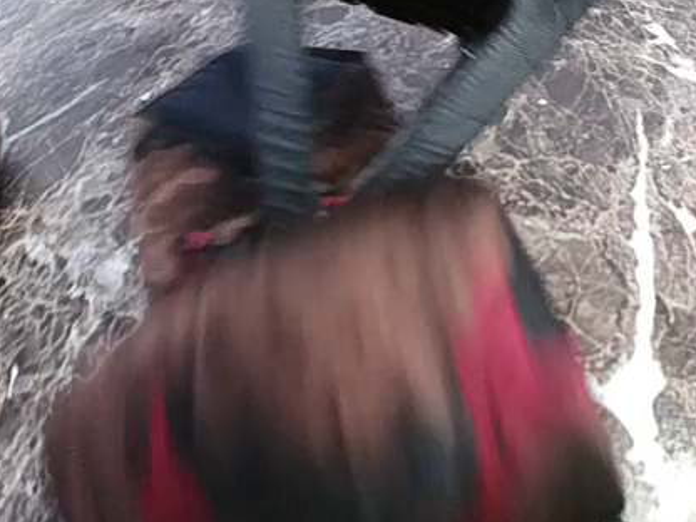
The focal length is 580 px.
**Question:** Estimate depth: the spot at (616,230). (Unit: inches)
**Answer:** roughly 5.5 inches

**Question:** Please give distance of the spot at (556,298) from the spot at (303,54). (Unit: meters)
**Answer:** roughly 0.082 meters

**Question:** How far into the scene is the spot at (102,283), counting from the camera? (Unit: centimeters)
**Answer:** roughly 14.3 centimeters

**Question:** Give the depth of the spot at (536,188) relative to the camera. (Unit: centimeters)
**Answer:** roughly 15.0 centimeters

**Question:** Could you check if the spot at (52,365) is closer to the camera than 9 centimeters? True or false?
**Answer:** false

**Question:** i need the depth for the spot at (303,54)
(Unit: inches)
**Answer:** roughly 3.4 inches

